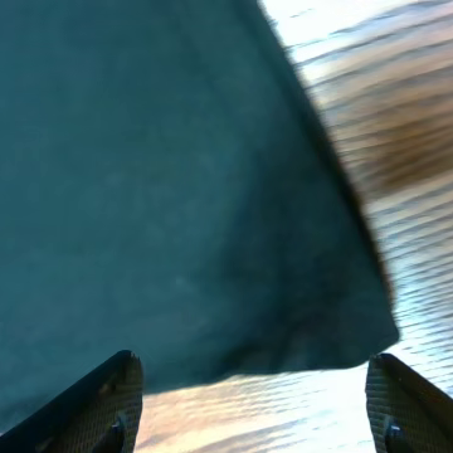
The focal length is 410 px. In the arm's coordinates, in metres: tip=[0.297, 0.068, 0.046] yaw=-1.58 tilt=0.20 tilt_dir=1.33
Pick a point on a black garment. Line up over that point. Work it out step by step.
Black garment: at (103, 208)
Spot straight below the gripper: (283, 267)
Gap right in the image ≈ -0.067 m
Gap up in the image ≈ 0.016 m
Image right, in the arm's axes = (cos(yaw), sin(yaw)) = (cos(-1.58), sin(-1.58)) = (-0.009, -1.000)
Image up, in the arm's axes = (-sin(yaw), cos(yaw)) = (1.000, -0.009)
Move = gap right × image right + gap up × image up = -0.067 × (-0.009, -1.000) + 0.016 × (1.000, -0.009) = (0.017, 0.067) m
New position = tip + move = (0.297, 0.068) + (0.017, 0.067) = (0.314, 0.135) m
Distance to move = √(0.017² + 0.067²) = 0.069 m
Already lined up (within 0.02 m)? 0.069 ≥ 0.02, so no
